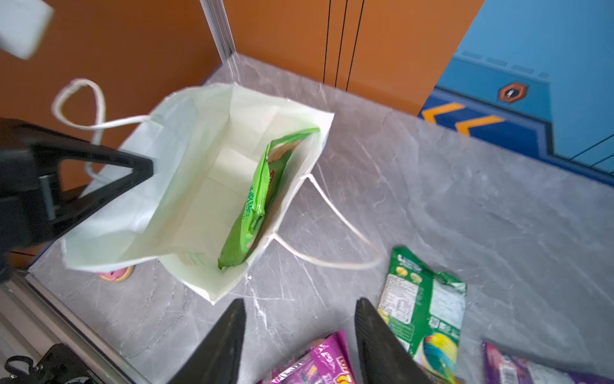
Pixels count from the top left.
To keep the green packet @ (421,308) in view, which half of the photo should you cover, the right or left?
[a] left
[b] right
=> a
Does the right half of the photo contain more or less of the green packet @ (421,308) than the left half?
[a] more
[b] less
=> a
